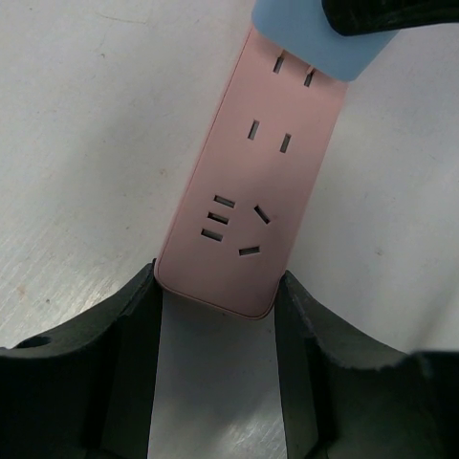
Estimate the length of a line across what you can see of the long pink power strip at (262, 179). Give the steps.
Actual size ≈ 4.2 cm
Edge pixels: (200, 155), (308, 197)
Size in pixels = √((308 − 200)² + (197 − 155)²) = 116 px
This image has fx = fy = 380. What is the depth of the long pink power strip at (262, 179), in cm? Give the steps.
Distance = focal length × actual size / size in pixels = 380 × 4.2 / 116 = 13.8 cm
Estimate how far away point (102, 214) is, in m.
0.152
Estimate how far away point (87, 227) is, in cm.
15.1
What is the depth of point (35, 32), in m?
0.156
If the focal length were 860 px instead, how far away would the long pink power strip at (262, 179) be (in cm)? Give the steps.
Distance = focal length × actual size / size in pixels = 860 × 4.2 / 116 = 31.1 cm
